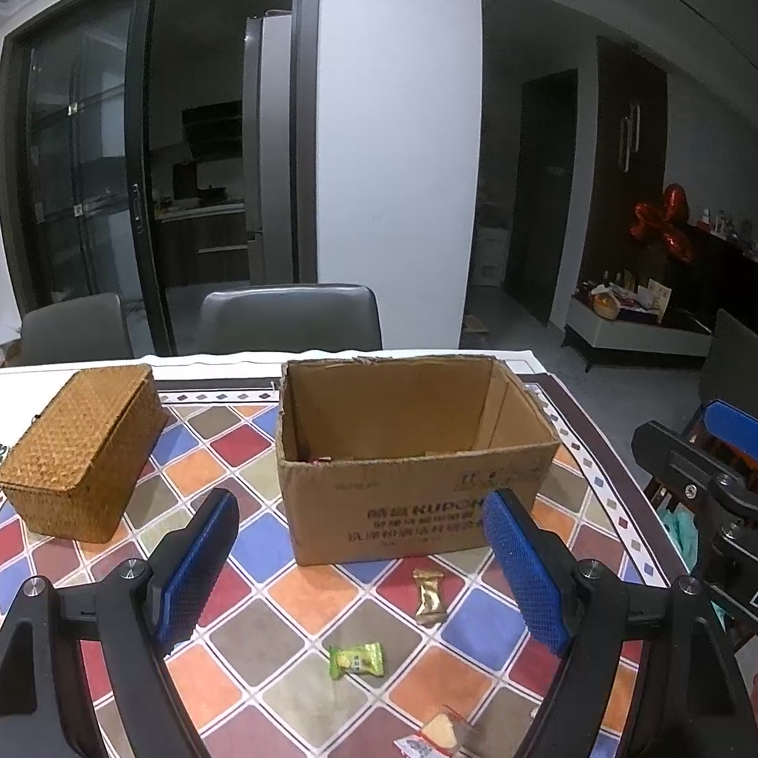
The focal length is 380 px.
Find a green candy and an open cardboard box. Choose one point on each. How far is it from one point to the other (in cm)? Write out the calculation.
Green candy: pixel (358, 659), depth ≈ 25.6 cm
Open cardboard box: pixel (415, 498), depth ≈ 29.3 cm
Offset in the image plane ≈ 14.2 cm
Depth offset = 29.3 − 25.6 = 3.7 cm
Straight-line distance = √(offset in the image plane² + depth offset²) = √(14.2² + 3.7²) = 14.7 cm
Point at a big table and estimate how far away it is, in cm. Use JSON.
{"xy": [255, 596], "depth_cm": 31.4}
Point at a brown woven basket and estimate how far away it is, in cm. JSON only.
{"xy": [80, 452], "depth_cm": 33.4}
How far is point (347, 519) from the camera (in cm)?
30.1
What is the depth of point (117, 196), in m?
1.204
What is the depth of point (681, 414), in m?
1.762
